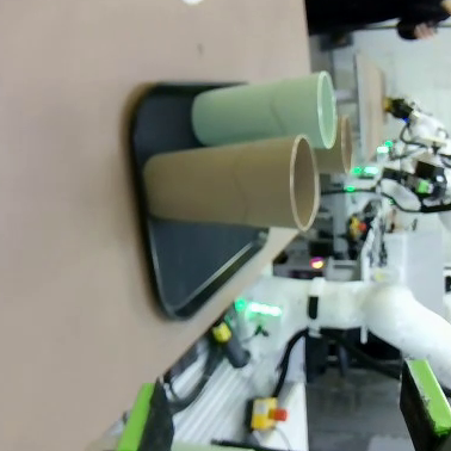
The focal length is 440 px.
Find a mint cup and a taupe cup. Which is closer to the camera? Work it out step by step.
Mint cup: pixel (249, 112), depth ≈ 47.5 cm
Taupe cup: pixel (258, 184), depth ≈ 36.5 cm
Compare the depths: 36.5 < 47.5
Closer to the camera: taupe cup
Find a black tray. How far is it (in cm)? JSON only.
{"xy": [195, 258], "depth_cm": 52.1}
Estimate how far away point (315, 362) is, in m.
2.461
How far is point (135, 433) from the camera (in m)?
0.096
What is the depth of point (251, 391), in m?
1.076
